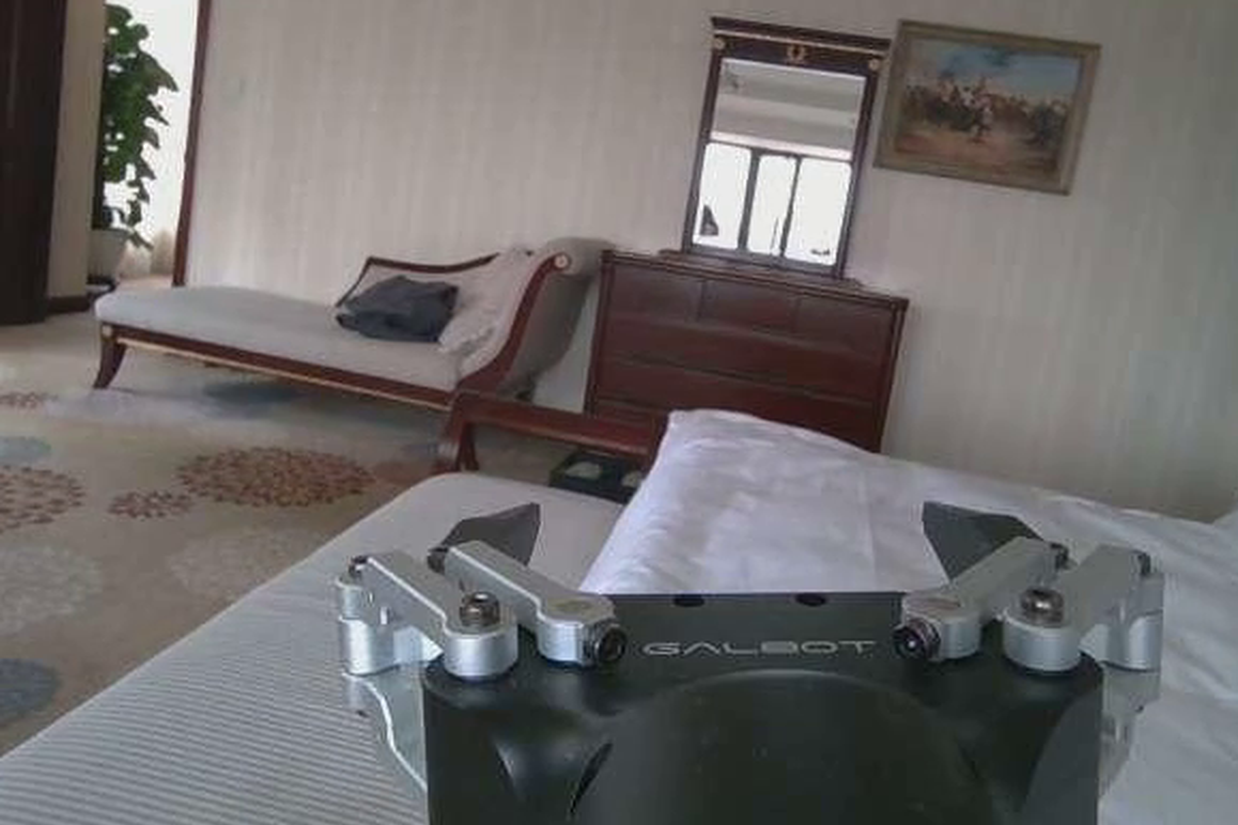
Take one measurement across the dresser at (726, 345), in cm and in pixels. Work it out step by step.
Actual span ≈ 114.5 cm
Opposite edges: (594, 329), (895, 367)
Span in the image = sqrt((895 - 594)^2 + (367 - 329)^2) = 303 px
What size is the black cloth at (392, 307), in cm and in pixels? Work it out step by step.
Actual span ≈ 43.2 cm
Opposite edges: (343, 299), (449, 317)
Span in the image = sqrt((449 - 343)^2 + (317 - 299)^2) = 108 px
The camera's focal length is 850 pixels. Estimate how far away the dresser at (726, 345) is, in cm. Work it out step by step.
Depth = focal length * actual span / span in the image = 850 * 114.5 / 303 = 321.2 cm
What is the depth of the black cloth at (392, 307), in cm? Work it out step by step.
Depth = focal length * actual span / span in the image = 850 * 43.2 / 108 = 340.0 cm
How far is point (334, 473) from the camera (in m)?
2.78
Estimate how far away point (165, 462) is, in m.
2.63
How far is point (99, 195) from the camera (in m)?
4.56
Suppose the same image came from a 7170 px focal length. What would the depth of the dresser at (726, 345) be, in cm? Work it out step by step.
Depth = focal length * actual span / span in the image = 7170 * 114.5 / 303 = 2709.5 cm
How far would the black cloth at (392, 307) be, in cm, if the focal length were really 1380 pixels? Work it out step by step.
Depth = focal length * actual span / span in the image = 1380 * 43.2 / 108 = 552.0 cm
